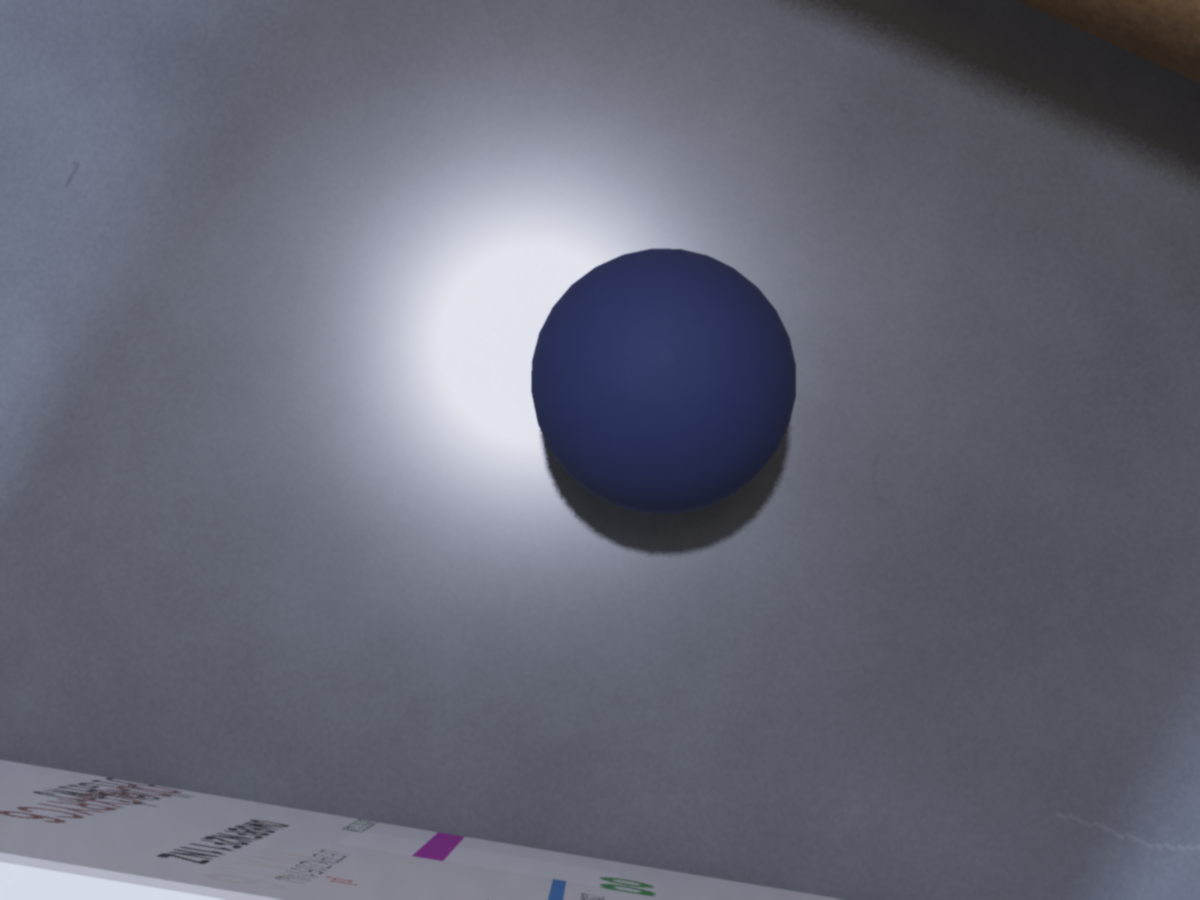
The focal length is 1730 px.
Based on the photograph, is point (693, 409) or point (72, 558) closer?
point (693, 409)

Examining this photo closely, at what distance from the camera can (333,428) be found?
0.914ft

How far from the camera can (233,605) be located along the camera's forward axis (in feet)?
0.902

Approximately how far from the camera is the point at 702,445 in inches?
9.56

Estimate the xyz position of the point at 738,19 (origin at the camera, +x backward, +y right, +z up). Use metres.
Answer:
(-0.288, 0.023, 0.072)

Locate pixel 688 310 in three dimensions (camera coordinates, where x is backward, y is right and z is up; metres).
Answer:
(-0.242, 0.012, 0.020)

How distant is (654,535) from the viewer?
0.906 ft

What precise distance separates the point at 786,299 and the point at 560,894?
10.9 centimetres

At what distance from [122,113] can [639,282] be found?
0.325ft

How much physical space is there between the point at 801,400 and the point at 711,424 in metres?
0.041

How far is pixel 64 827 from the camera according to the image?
0.666 feet

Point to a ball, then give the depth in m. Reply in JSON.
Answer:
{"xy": [663, 381], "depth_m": 0.240}

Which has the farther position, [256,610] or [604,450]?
[256,610]

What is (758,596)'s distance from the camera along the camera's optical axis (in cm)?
27.5

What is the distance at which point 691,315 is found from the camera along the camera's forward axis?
242 mm

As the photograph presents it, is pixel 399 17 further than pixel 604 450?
Yes

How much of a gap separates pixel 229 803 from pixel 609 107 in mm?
127

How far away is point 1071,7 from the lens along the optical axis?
0.926 ft
